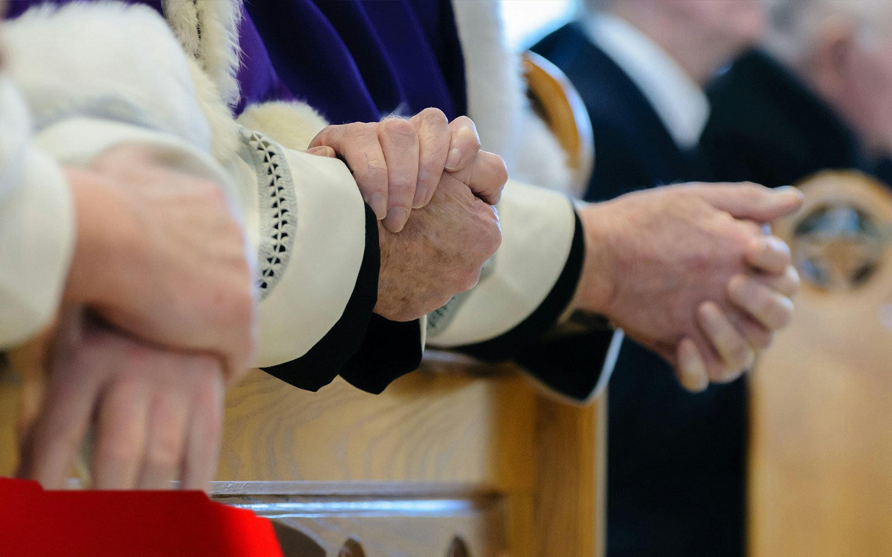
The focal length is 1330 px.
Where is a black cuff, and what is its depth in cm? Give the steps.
Location: (344, 328)
Opposite edges: (305, 389), (377, 219)
Size in the image = √((377 − 305)² + (389 − 219)²) = 185 px
Actual size ≈ 13.0 cm
Depth = focal length × actual size / size in the image = 1330 × 13.0 / 185 = 93.5 cm
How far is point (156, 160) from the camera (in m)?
0.634
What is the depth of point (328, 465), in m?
1.109
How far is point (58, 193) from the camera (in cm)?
58.6
